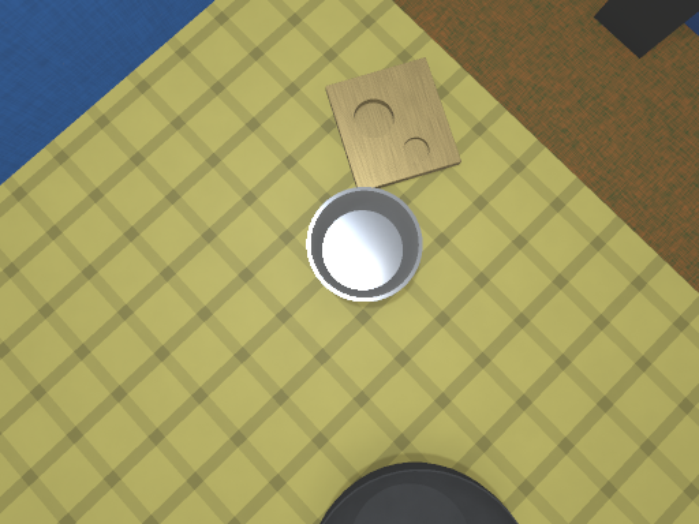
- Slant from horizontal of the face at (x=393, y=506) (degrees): 0
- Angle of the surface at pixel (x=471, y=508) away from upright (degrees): 55
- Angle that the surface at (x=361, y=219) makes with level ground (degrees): 0
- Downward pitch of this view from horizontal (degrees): 85
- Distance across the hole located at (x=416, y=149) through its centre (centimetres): 2.7
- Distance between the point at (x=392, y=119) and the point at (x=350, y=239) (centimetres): 13.6
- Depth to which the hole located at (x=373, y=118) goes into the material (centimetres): 0.7
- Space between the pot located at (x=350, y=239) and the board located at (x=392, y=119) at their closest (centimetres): 1.1
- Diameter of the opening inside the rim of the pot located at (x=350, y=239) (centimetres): 9.6
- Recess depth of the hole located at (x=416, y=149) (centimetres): 0.4
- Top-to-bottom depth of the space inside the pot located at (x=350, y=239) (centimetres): 4.4
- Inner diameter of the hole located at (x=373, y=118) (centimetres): 4.2
